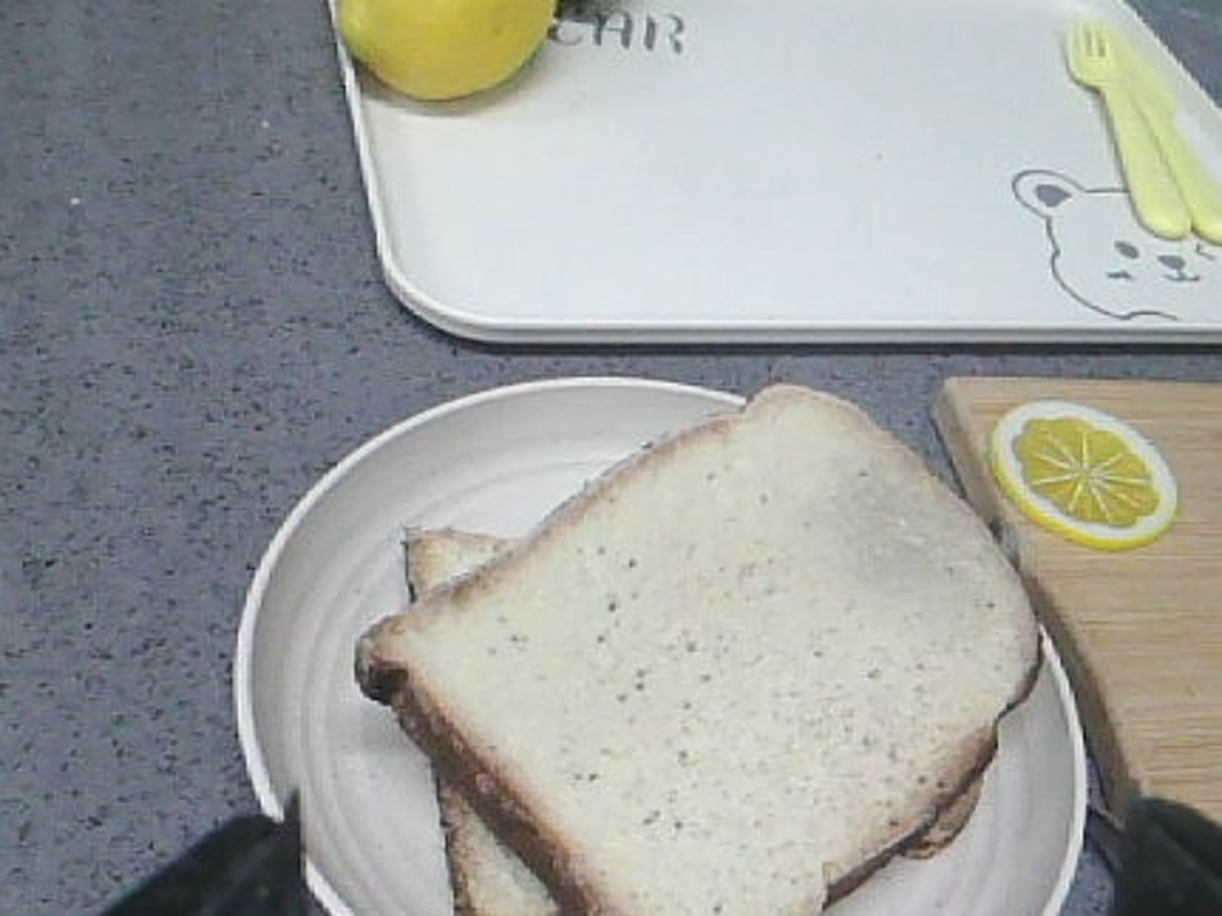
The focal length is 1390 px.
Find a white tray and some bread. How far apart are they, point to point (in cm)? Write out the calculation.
White tray: pixel (766, 146), depth ≈ 54.6 cm
Bread: pixel (730, 679), depth ≈ 30.0 cm
Difference in the image plane ≈ 19.1 cm
Depth difference = 54.6 - 30.0 = 24.6 cm
Total distance = √(difference in the image plane² + depth difference²) = √(19.1² + 24.6²) = 31.1 cm
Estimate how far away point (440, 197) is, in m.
0.47
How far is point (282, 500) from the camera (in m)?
0.37
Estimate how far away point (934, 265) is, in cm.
52.1
